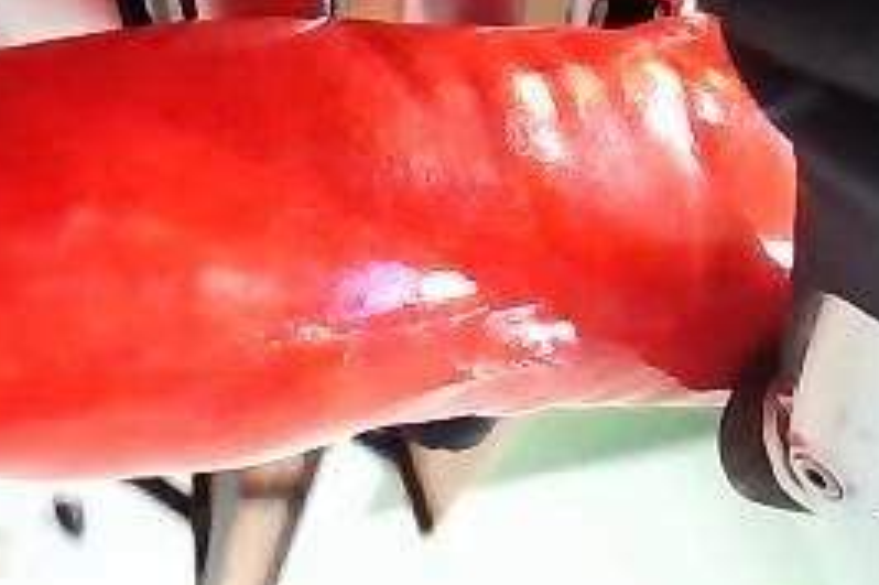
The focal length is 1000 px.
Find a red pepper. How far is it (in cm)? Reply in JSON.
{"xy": [206, 239], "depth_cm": 9.2}
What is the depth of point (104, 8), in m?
0.124
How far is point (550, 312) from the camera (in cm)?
10.9
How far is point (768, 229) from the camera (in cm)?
11.6
